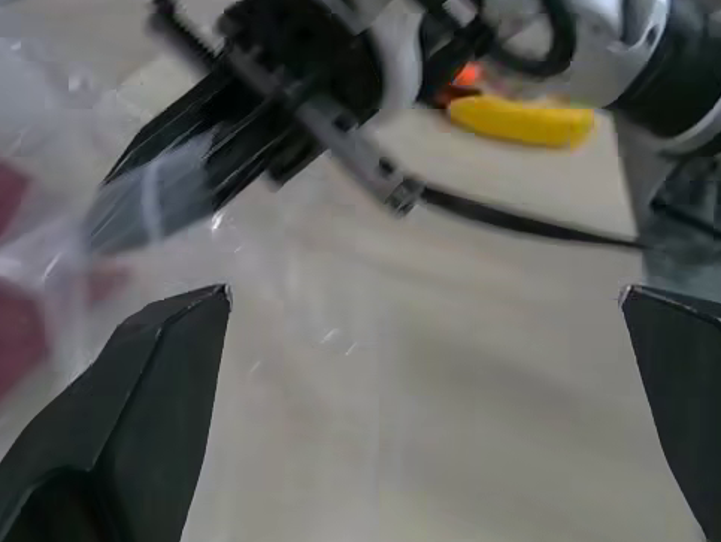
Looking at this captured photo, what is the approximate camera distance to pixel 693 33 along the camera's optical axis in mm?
238

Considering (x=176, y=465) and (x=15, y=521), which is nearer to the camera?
(x=15, y=521)

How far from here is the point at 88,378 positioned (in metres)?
0.068

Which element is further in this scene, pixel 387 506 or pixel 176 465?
pixel 387 506

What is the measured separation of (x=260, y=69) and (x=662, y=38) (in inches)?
6.47

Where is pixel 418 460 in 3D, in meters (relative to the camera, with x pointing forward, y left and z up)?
(0.236, -0.024, -0.077)

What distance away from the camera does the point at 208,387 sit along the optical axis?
0.295 ft

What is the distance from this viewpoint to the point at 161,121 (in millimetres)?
194

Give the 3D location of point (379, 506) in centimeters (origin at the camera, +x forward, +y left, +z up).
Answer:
(21.7, -0.7, -8.8)

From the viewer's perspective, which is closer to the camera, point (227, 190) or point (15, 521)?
point (15, 521)

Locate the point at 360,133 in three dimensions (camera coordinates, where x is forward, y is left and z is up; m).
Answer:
(0.190, 0.000, 0.044)

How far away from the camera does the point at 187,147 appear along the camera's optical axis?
18.7cm

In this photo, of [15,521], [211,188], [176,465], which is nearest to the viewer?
[15,521]

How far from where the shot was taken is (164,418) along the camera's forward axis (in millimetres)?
72

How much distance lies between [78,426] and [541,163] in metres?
0.455

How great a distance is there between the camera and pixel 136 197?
0.179m

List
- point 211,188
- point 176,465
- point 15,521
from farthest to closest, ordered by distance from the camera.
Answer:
point 211,188 > point 176,465 > point 15,521

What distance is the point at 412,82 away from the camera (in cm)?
20.0

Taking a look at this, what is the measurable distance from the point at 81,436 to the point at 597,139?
552 millimetres

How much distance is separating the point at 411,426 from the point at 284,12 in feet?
0.542

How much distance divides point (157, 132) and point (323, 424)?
0.126 metres

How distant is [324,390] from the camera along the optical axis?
0.246 meters

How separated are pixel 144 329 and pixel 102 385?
0.011 m
